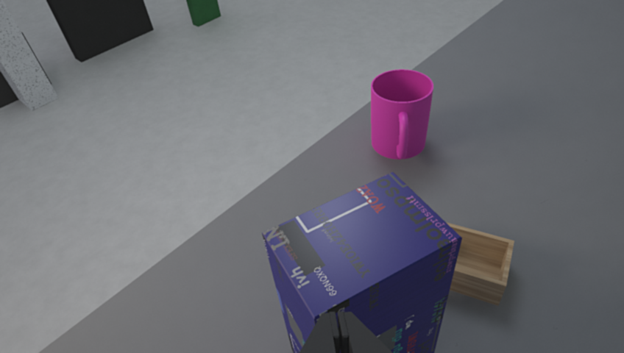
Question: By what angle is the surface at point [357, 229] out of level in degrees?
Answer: 0°

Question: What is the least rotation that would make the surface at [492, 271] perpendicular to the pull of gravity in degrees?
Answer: 0°

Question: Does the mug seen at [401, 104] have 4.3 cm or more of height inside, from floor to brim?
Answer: yep

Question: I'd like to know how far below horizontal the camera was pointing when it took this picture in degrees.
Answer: 44°

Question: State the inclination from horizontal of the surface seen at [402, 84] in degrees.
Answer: 89°

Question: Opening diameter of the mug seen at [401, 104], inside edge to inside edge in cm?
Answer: 6.9 cm

